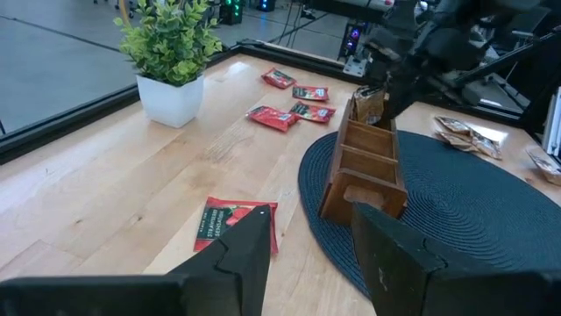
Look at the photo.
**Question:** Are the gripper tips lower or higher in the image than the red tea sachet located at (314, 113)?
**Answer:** lower

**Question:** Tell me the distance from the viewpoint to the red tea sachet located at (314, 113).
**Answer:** 517 mm

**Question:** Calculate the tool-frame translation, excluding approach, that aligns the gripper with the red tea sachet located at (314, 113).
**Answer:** right by 45 mm, then down by 41 mm

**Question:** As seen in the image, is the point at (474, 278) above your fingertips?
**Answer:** no

